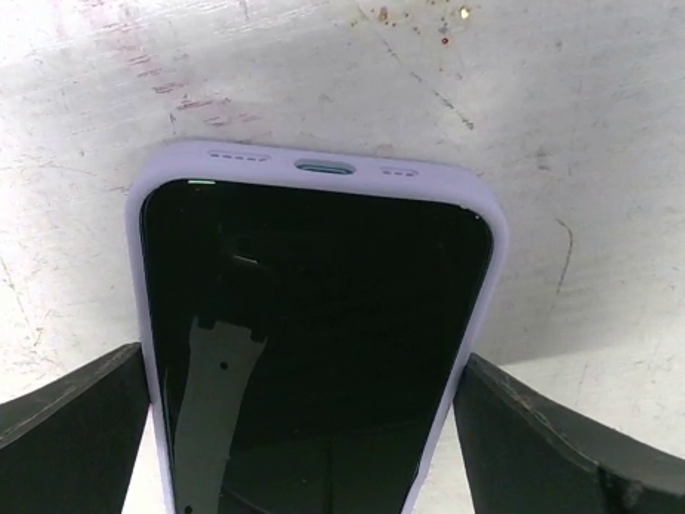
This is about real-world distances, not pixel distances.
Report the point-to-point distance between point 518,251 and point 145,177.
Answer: 7.9 centimeters
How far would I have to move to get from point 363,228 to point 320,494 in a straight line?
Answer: 8.8 centimeters
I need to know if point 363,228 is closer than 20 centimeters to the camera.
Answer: yes
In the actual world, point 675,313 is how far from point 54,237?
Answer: 14.5 centimeters
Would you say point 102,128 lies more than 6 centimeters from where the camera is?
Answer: yes
